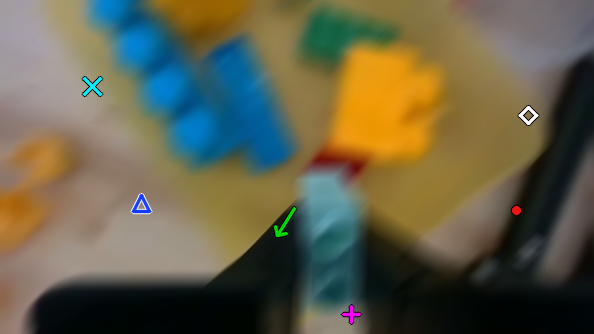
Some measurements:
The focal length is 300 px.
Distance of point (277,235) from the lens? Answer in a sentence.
The z-distance from the camera to point (277,235) is 0.081 meters.

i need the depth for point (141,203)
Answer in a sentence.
Point (141,203) has a depth from the camera of 0.249 meters.

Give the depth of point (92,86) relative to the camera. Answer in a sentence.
The distance between the lens and point (92,86) is 0.250 meters.

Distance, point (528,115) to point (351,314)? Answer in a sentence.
The straight-line distance between point (528,115) and point (351,314) is 0.181 meters.

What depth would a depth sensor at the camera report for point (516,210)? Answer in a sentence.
In camera coordinates, point (516,210) has a depth of 0.218 meters.

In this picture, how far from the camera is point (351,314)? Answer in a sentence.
The distance from the camera to point (351,314) is 0.234 meters.

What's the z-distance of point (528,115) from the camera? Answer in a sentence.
The distance between the lens and point (528,115) is 0.160 meters.

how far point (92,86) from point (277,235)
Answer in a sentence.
The 3D distance between point (92,86) and point (277,235) comes to 0.253 meters.

